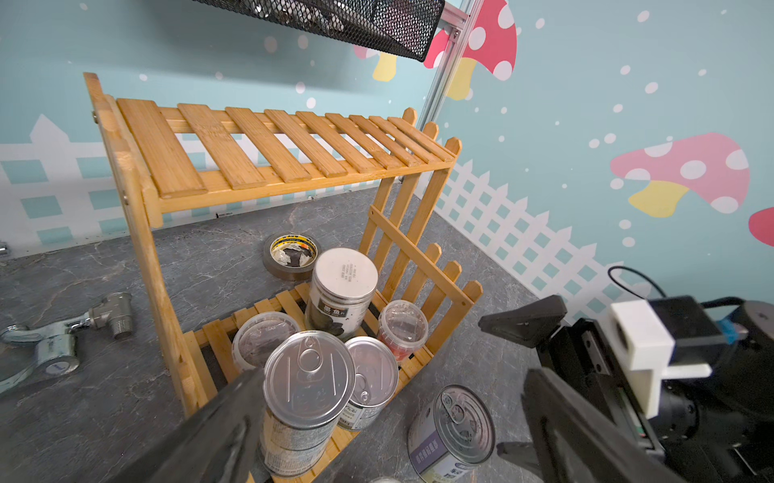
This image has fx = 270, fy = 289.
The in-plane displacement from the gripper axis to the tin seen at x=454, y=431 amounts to 6.8 cm to the right and 21.9 cm down.
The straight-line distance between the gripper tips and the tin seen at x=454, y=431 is 25.2 cm.
